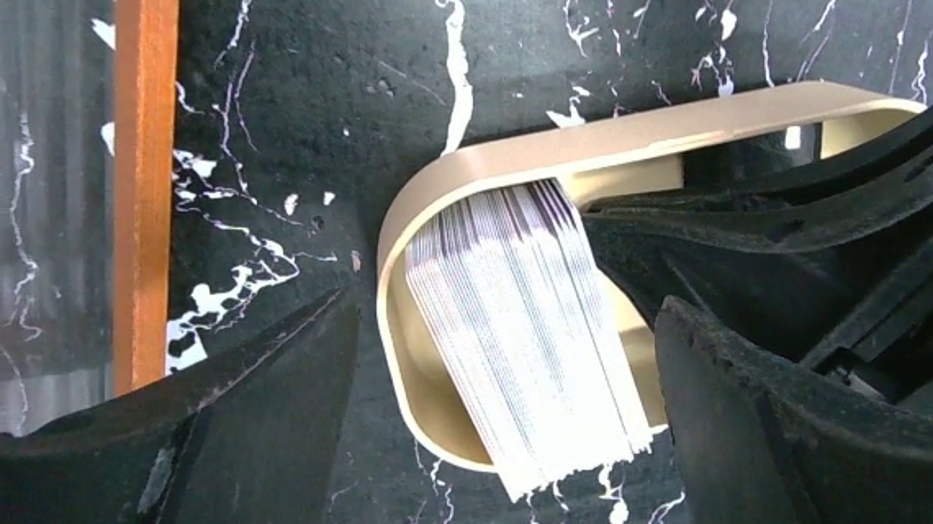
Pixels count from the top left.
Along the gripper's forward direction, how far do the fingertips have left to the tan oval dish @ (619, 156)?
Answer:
It's 1.7 in.
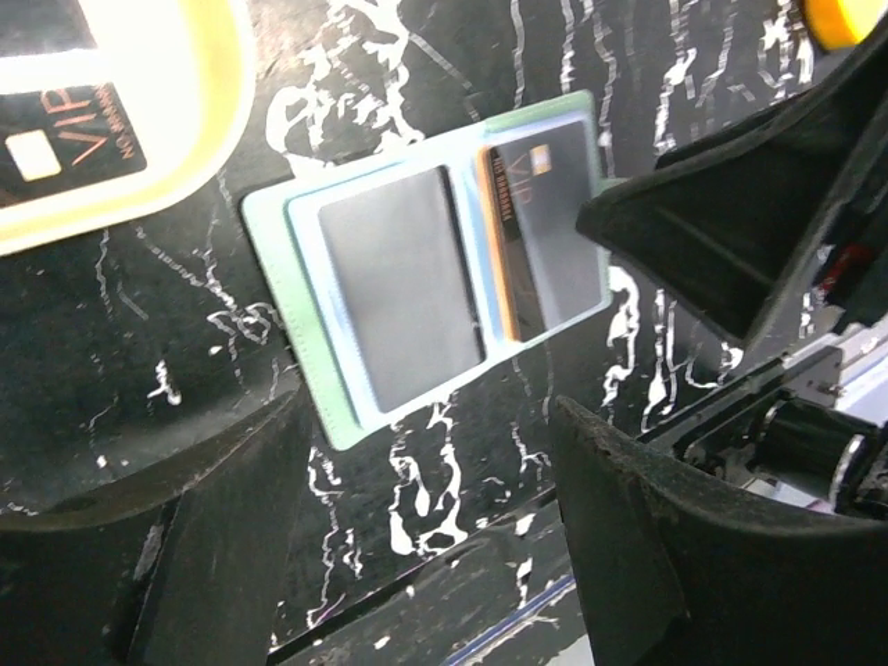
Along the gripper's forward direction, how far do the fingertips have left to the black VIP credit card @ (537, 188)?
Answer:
It's 4.4 in.
